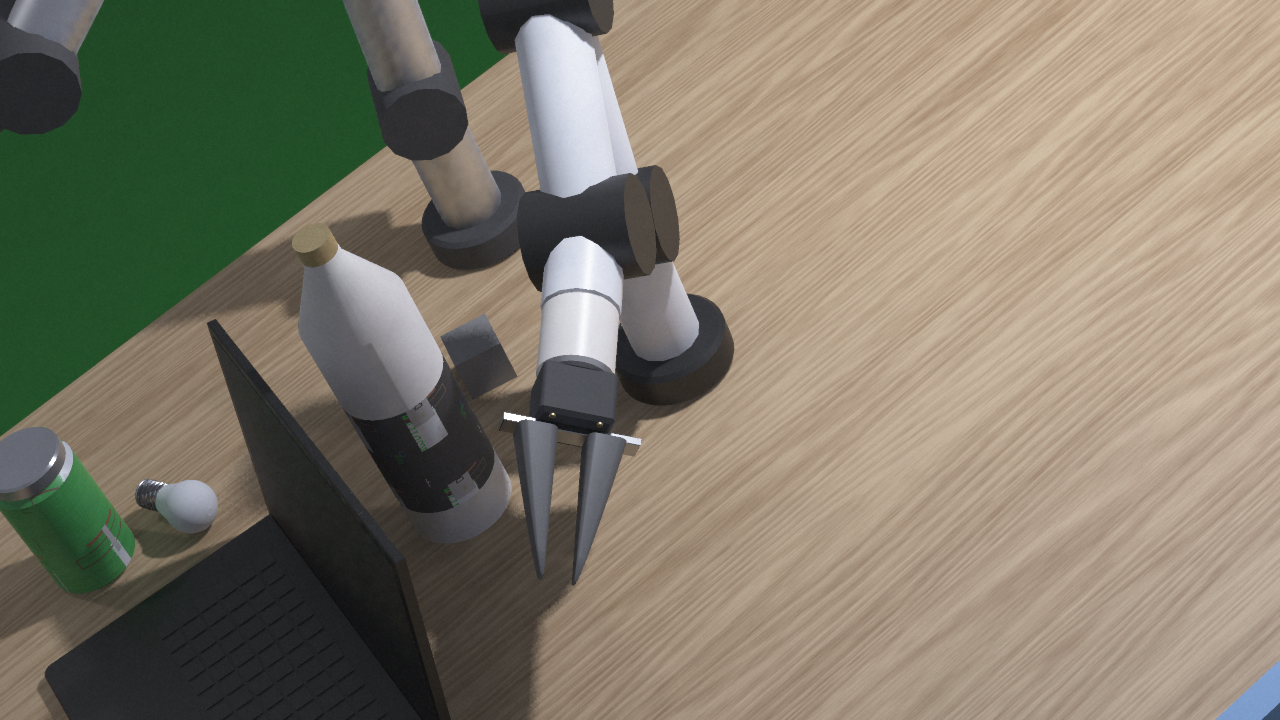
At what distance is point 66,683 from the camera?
2023 mm

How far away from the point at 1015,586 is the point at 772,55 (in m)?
0.68

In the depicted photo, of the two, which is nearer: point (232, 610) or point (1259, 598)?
point (1259, 598)

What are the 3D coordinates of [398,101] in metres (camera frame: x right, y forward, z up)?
(-0.203, 2.093, 0.217)

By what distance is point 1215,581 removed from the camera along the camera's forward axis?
1.75 meters

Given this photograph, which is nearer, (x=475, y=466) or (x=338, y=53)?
(x=475, y=466)

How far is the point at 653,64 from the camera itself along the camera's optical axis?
2.35 metres

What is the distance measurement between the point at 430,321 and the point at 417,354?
0.32 meters

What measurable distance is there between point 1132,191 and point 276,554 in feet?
2.50

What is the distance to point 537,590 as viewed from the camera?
194.8cm

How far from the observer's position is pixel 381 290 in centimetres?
185.5

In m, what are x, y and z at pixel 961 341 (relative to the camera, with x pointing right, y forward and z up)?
(0.257, 1.986, 0.015)

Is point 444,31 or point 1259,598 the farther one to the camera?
point 444,31

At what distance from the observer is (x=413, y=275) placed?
225.1 cm

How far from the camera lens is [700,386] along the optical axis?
202.6cm

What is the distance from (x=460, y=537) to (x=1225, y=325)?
24.62 inches

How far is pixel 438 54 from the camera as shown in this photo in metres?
2.14
